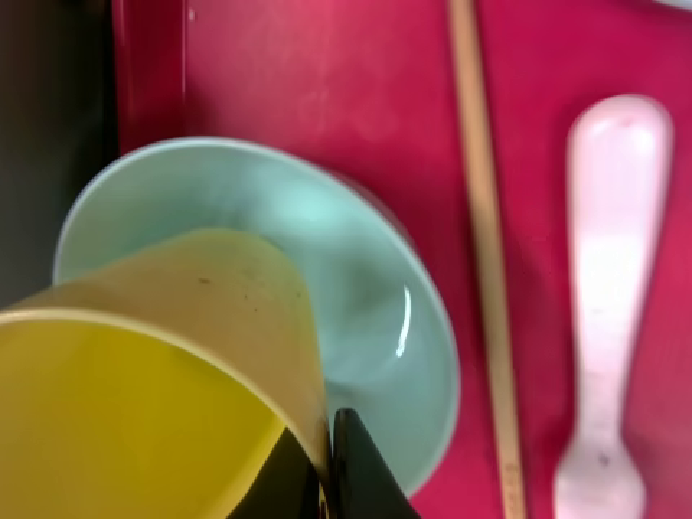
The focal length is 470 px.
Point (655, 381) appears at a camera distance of 6 in.
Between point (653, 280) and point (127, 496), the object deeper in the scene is point (653, 280).
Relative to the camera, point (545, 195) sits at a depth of 5 in.
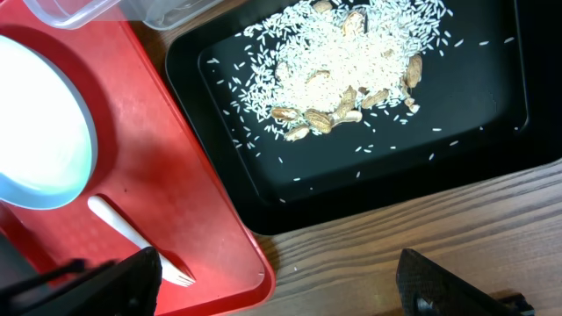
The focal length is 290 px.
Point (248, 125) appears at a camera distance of 11 in.
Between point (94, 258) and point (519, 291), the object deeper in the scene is point (94, 258).
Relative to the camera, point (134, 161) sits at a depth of 12 in.
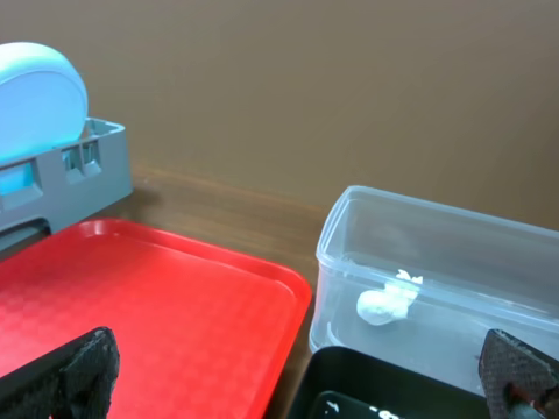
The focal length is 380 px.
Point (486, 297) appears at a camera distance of 17 in.
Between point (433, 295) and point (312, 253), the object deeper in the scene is point (312, 253).
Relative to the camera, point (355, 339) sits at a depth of 12 in.
